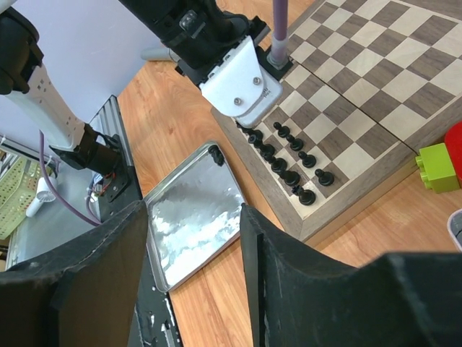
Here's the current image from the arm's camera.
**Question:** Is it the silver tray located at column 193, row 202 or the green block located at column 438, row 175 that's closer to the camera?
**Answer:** the green block

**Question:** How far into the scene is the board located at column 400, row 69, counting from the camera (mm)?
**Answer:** 322 millimeters

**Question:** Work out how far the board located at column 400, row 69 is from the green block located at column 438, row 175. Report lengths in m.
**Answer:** 0.130 meters

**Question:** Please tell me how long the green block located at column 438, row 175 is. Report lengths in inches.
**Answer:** 1.7 inches

